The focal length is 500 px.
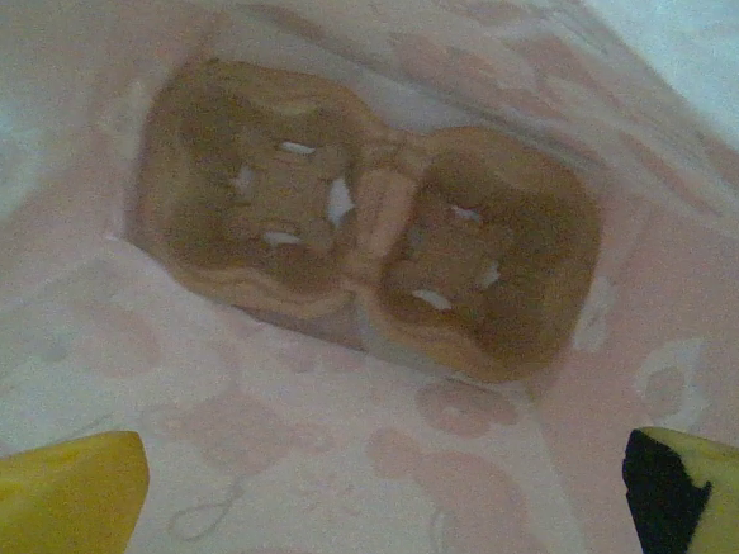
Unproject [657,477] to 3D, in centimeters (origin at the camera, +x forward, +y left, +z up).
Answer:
(8.3, -4.8, -3.3)

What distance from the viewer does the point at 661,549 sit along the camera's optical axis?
0.270ft

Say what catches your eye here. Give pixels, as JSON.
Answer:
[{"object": "brown cardboard cup carrier", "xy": [366, 256]}]

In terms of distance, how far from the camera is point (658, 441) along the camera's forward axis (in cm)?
8.2

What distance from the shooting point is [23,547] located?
68mm

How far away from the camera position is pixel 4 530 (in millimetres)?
64

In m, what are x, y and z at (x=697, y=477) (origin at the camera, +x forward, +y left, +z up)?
(0.073, -0.048, -0.029)

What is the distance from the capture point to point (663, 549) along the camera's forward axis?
82 millimetres

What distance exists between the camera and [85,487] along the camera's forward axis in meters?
0.080

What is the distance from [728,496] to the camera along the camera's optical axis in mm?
67

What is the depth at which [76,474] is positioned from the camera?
7.8cm
